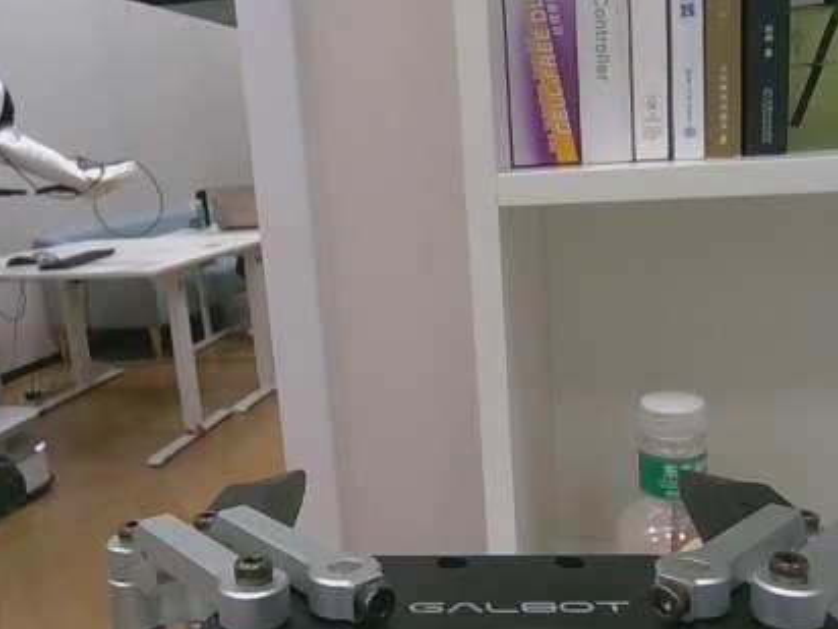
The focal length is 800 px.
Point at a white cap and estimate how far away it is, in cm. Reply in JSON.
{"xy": [674, 414], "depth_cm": 46.8}
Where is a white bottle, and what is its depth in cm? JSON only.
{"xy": [655, 526], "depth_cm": 47.9}
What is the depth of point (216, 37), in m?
5.80
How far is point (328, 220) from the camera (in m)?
0.73
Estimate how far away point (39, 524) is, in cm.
248.3
